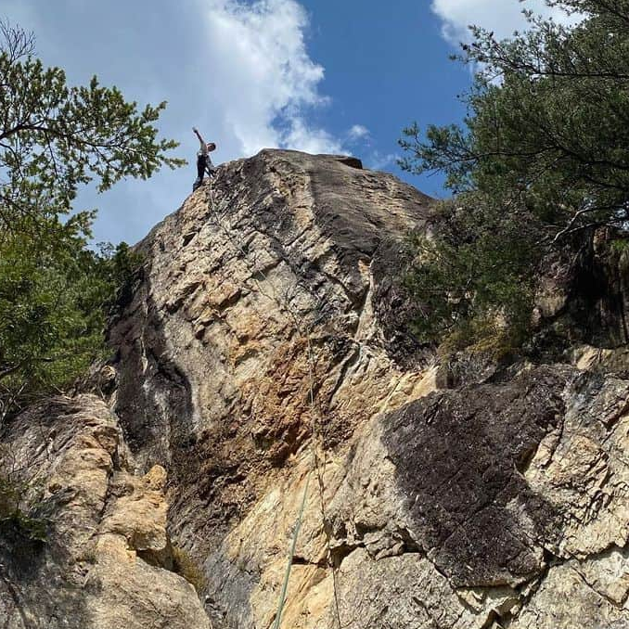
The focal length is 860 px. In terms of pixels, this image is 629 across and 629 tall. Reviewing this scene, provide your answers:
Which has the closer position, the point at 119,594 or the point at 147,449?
the point at 119,594

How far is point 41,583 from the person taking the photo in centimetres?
1454

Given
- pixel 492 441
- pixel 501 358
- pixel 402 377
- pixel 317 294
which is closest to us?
pixel 492 441

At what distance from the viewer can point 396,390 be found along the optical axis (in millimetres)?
16207

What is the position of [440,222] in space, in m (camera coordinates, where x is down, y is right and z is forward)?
(-1.86, 2.53, 17.33)

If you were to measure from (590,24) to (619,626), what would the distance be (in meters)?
9.73

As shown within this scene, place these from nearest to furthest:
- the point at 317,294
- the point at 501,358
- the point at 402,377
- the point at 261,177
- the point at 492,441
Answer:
the point at 492,441 → the point at 501,358 → the point at 402,377 → the point at 317,294 → the point at 261,177

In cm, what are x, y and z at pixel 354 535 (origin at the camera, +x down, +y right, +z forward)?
(331, 60, 1282)

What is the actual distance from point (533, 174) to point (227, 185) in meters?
11.4

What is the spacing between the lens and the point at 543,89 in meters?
14.8

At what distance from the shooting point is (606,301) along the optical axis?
1345 cm

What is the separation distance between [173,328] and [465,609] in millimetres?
13327

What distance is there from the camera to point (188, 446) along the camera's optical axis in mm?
19306

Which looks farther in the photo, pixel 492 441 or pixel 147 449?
pixel 147 449

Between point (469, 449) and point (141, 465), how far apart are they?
34.2 ft

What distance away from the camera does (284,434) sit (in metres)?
17.7

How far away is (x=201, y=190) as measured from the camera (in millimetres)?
25349

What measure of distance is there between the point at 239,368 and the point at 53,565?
649 cm

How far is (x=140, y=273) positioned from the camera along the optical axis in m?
25.4

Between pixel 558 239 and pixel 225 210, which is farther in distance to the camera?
pixel 225 210

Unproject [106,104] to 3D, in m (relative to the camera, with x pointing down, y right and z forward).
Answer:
(-2.75, -2.73, 11.20)

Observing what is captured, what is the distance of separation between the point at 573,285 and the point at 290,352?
695 centimetres

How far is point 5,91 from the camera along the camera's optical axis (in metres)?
10.7
